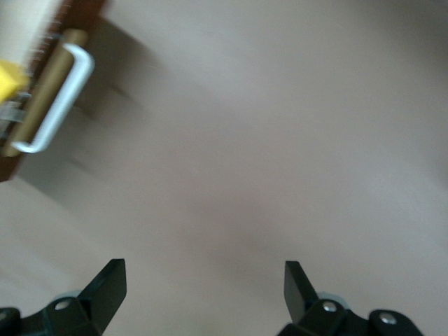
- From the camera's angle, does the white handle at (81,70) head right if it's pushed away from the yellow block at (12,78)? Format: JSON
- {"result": "yes"}
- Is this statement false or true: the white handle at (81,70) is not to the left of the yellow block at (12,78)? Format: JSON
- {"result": "true"}
